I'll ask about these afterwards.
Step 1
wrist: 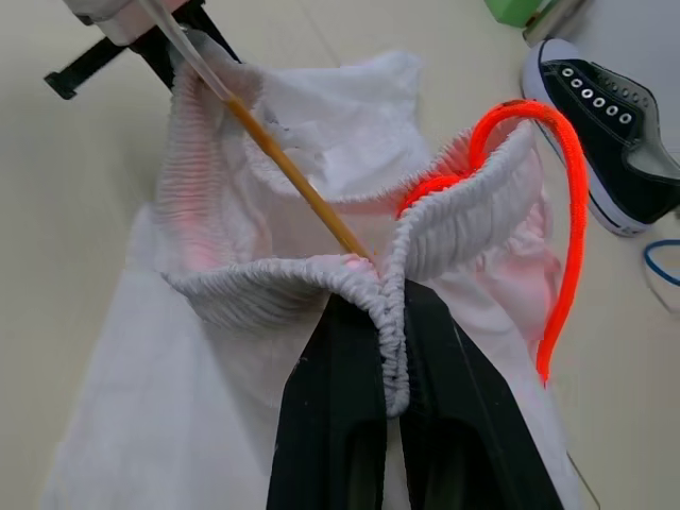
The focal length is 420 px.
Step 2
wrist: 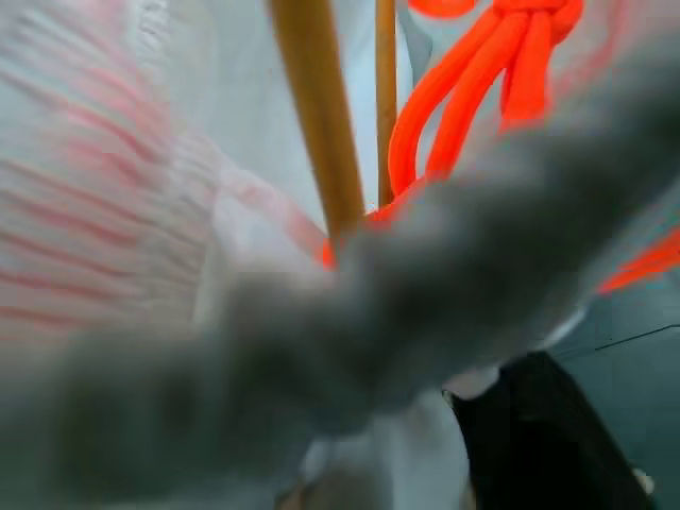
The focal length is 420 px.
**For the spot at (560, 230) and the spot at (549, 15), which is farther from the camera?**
The spot at (549, 15).

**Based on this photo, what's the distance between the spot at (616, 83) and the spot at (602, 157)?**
About 13 millimetres.

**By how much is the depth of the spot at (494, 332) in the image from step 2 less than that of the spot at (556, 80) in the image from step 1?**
403 millimetres.

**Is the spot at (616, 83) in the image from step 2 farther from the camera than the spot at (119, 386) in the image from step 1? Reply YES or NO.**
NO.

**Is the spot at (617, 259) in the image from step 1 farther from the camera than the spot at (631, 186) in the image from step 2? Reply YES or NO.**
YES.

